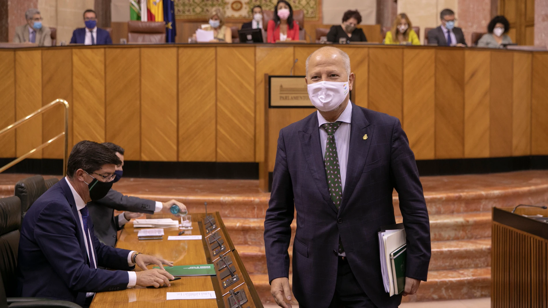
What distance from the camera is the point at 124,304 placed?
5.92 feet

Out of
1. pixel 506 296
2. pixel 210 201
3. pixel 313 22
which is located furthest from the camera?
pixel 313 22

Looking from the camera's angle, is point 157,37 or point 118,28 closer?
point 157,37

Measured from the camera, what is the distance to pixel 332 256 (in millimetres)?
1770

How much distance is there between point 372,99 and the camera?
629 centimetres

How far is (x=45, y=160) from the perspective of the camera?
6676 mm

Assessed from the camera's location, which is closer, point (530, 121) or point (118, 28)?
point (530, 121)

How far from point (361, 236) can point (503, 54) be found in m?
5.93

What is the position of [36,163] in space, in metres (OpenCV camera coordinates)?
(-3.11, 0.12, 6.73)

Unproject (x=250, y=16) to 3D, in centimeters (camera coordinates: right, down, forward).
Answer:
(-50, -296, 1107)

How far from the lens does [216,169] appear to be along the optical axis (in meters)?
6.36

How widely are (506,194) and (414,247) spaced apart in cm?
393

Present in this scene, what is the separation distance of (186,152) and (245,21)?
5.55m

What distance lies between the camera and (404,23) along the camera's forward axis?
6879mm

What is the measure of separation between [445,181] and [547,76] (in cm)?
257

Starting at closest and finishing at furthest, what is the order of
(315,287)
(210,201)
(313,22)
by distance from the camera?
(315,287) < (210,201) < (313,22)

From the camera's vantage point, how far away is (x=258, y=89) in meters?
6.18

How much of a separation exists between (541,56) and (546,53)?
0.11m

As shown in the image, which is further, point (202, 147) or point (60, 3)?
point (60, 3)

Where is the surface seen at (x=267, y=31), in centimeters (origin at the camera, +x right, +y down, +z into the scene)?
(-9, -172, 720)

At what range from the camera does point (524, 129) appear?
23.5 ft

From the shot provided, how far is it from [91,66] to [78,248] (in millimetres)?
4841

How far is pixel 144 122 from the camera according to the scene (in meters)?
6.34
